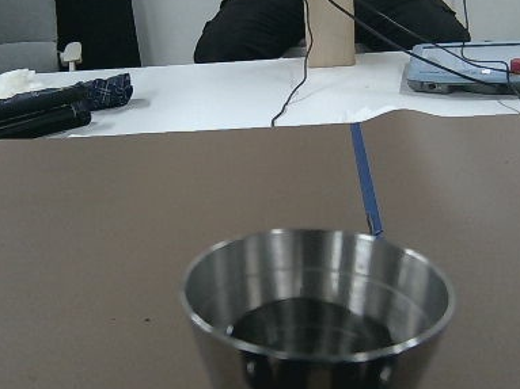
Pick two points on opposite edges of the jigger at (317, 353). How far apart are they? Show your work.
Physical size ≈ 4.0 cm
Opposite edges: (200, 353), (435, 353)
Size in pixels = 435 - 200 = 235 px
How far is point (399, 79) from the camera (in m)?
1.12
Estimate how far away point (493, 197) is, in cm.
48.3
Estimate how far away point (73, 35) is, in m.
2.36
